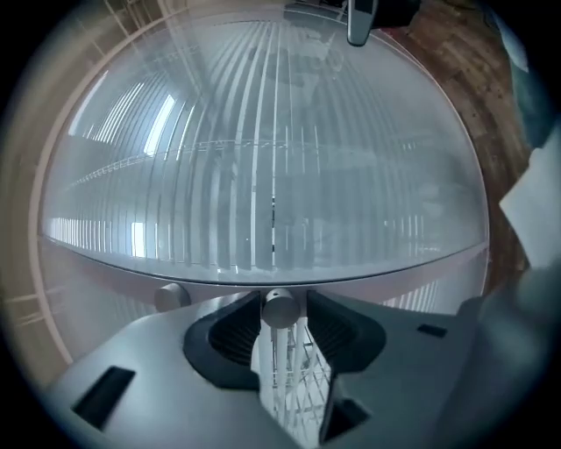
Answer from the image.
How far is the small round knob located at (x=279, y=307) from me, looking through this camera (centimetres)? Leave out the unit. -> 9.1
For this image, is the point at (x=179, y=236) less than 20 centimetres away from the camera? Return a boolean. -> true
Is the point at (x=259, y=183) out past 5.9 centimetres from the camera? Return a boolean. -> true
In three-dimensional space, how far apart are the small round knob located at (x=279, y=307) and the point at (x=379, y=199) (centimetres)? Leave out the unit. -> 17.2
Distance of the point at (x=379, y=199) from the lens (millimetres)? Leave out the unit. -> 150
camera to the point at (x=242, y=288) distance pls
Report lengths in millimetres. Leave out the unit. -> 103
